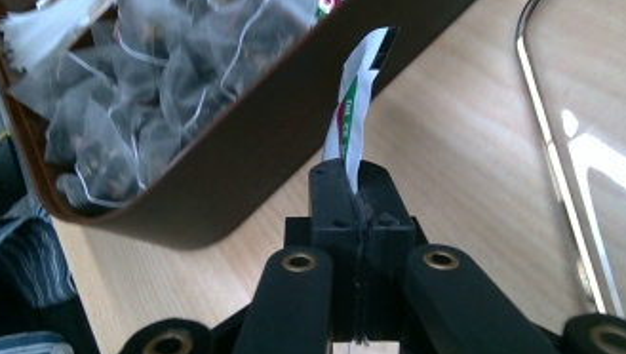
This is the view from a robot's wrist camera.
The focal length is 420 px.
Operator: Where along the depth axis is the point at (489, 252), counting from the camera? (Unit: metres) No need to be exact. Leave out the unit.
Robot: 0.16
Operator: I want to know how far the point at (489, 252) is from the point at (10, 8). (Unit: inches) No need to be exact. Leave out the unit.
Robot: 13
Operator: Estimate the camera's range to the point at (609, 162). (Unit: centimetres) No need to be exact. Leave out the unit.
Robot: 15
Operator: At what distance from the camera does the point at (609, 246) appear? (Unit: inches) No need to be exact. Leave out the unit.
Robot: 6
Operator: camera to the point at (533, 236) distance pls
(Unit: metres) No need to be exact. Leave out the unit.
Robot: 0.15
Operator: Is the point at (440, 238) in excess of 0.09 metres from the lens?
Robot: Yes.
